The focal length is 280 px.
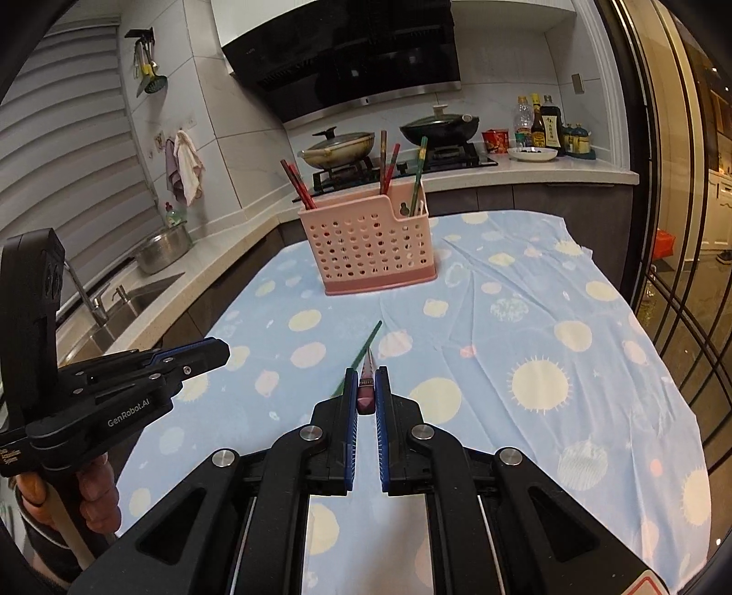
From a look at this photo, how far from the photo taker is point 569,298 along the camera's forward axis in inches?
12.45

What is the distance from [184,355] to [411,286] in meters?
0.34

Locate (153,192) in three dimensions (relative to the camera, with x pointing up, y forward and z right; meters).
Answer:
(0.533, 0.951, -0.989)

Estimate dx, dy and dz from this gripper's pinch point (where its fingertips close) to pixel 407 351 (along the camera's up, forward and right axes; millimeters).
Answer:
(-14, 193, 45)

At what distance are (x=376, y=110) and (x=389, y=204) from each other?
1122mm

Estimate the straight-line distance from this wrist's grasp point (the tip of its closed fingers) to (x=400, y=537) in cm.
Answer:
13.9

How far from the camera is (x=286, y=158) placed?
1.28 meters

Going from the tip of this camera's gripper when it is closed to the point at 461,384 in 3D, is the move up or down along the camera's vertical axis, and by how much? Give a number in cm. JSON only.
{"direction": "down", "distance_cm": 4.0}

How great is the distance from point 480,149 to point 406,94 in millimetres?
435

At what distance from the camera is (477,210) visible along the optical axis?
81.7 centimetres

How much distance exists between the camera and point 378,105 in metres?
1.12

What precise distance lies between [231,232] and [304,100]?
2.463 ft

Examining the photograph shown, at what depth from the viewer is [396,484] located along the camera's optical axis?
64 mm

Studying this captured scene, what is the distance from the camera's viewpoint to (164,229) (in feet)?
3.39

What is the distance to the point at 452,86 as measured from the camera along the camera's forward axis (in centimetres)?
95.6

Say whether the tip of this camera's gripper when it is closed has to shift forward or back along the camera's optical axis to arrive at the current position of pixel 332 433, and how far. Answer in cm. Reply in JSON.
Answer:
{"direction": "back", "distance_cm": 4.8}

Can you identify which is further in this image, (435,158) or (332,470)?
(435,158)

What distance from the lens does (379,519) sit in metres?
0.18

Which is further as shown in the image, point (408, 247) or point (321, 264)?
point (321, 264)

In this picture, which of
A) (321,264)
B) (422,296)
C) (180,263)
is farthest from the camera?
(180,263)

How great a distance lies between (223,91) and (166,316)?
94.2cm

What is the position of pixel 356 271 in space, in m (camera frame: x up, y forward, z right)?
(0.056, 0.438, -0.017)

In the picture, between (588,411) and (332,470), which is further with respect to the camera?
(588,411)

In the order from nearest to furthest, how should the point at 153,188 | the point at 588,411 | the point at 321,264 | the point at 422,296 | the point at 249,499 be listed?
the point at 249,499
the point at 588,411
the point at 422,296
the point at 321,264
the point at 153,188

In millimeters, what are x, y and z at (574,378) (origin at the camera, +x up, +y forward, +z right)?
(-71, 225, 208)

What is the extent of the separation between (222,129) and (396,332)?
40.39 inches

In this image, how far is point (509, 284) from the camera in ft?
1.23
